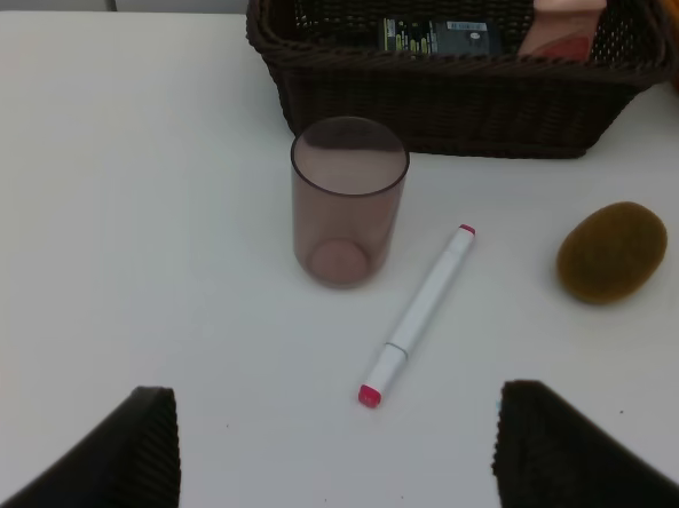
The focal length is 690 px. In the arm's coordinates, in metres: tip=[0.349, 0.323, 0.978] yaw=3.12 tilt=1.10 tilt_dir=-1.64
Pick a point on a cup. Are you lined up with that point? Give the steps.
Cup: pixel (349, 201)
Where the gripper would land if lowered straight down: below the picture
Offset right in the picture: about 0.031 m
Offset up in the picture: about 0.205 m
Picture right, in the arm's axes = (cos(yaw), sin(yaw)) = (cos(3.12), sin(3.12)) = (-1.000, 0.022)
Picture up, in the arm's axes = (-sin(yaw), cos(yaw)) = (-0.022, -1.000)
Move = offset right * picture right + offset up * picture up = 0.031 * (-1.000, 0.022) + 0.205 * (-0.022, -1.000) = (-0.036, -0.204) m
Goal = tip + move = (0.349, 0.323) + (-0.036, -0.204) = (0.313, 0.119) m
Length of the move = sqrt((-0.036)^2 + (-0.204)^2) = 0.207 m
Lined up (within 0.02 m)? 0.207 >= 0.02, so no
